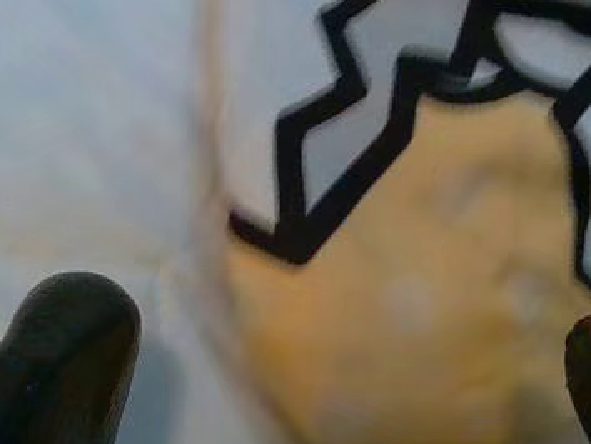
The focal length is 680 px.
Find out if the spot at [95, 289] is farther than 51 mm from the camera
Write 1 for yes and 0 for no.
1
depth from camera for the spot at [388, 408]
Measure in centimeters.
Roughly 12.4 cm from the viewpoint.
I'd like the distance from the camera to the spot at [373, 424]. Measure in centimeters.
Its depth is about 12.3 cm.
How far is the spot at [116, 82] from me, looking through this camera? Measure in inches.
Its depth is about 5.5 in.
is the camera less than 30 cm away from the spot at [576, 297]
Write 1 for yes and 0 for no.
1
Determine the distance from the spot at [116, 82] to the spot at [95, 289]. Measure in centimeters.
Around 5.9 cm.
